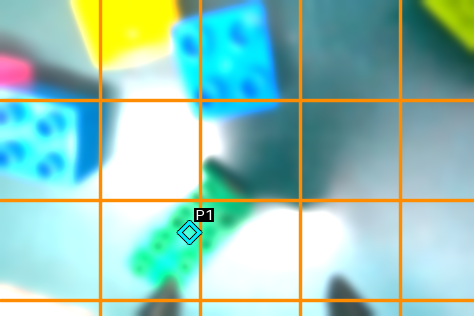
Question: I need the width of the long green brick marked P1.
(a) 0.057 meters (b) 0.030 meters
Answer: b

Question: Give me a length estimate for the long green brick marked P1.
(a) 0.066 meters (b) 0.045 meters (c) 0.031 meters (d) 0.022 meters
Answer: a

